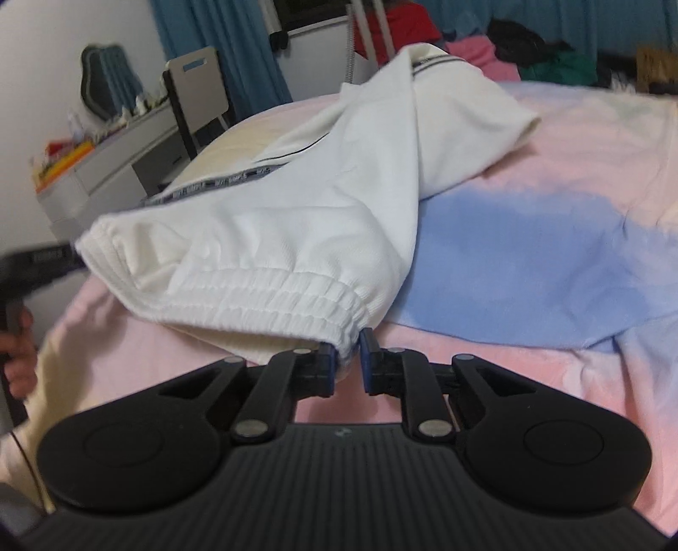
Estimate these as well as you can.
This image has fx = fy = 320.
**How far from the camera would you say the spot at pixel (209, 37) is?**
The camera is 133.1 cm from the spot at pixel (209, 37).

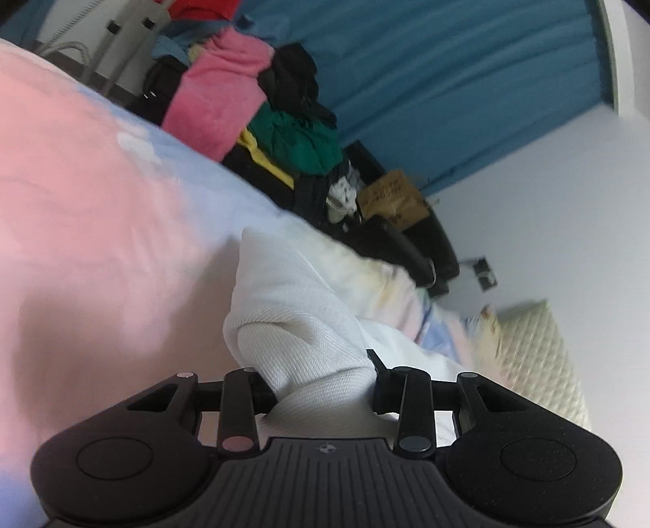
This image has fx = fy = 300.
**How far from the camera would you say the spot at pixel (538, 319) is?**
The camera is 128.5 cm from the spot at pixel (538, 319).

